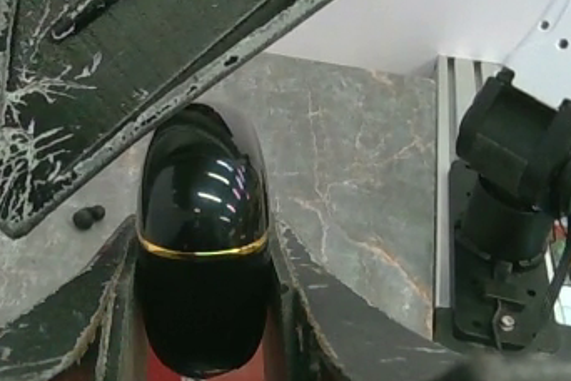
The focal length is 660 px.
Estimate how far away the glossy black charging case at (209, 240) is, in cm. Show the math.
Real size: about 2.2 cm
Edge pixels: (141, 242), (268, 239)
Size in the image = sqrt((268 - 141)^2 + (242 - 239)^2) = 127 px
Distance from the camera = focal length * real size / size in the image = 660 * 2.2 / 127 = 11.4 cm
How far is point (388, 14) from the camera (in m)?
0.75
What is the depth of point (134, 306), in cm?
10.4
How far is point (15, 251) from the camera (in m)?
0.51
